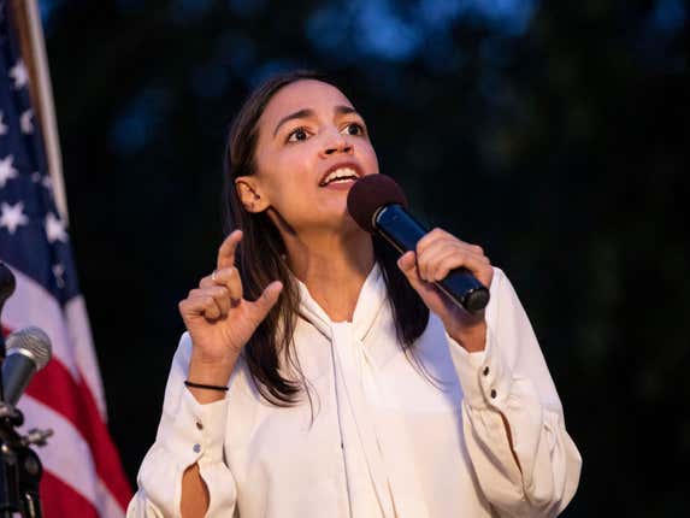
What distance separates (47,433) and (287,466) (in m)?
1.22

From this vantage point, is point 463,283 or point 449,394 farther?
point 449,394

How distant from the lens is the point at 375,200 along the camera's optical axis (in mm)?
7016

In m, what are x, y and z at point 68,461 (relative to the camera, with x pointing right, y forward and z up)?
(-0.93, 9.28, -0.68)

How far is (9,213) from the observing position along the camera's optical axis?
988cm

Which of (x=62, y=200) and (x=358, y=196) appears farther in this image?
(x=62, y=200)

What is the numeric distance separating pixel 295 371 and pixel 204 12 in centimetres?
1554

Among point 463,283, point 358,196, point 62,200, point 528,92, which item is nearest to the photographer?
point 463,283

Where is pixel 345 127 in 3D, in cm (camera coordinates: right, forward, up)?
(0, 825, 39)

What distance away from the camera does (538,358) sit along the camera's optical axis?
7470mm

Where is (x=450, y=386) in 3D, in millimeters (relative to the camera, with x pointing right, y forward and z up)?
(288, 7501, -346)

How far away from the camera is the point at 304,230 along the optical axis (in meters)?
8.12

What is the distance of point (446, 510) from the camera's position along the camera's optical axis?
714cm

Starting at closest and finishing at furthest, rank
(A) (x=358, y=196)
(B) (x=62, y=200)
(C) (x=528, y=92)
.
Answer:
(A) (x=358, y=196) → (B) (x=62, y=200) → (C) (x=528, y=92)

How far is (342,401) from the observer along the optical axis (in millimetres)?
7434

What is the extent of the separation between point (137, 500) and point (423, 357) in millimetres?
913

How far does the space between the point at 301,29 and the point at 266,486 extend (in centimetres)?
1574

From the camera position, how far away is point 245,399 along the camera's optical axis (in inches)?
302

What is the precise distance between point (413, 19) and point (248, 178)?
1484cm

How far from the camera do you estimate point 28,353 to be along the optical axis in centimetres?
642

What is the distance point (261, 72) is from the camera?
22718 mm

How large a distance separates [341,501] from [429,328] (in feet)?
2.67

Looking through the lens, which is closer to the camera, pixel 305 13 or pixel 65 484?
pixel 65 484
